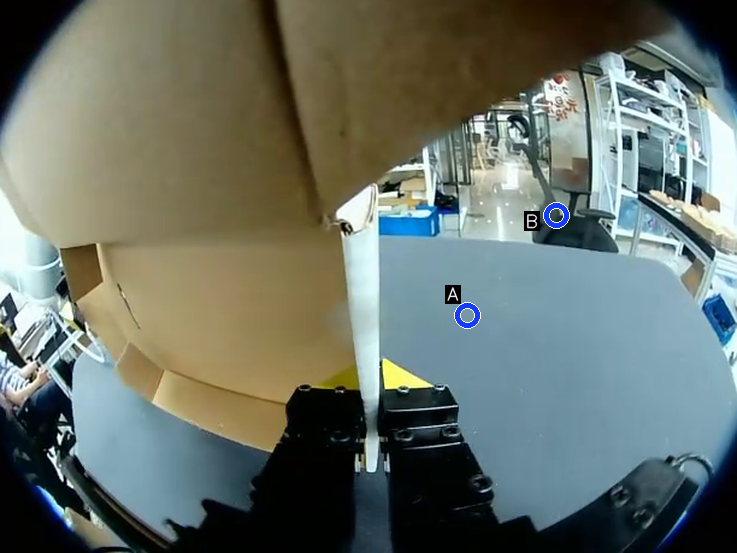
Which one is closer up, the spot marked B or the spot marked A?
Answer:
The spot marked A
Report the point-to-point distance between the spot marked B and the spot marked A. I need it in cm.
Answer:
126.5 cm
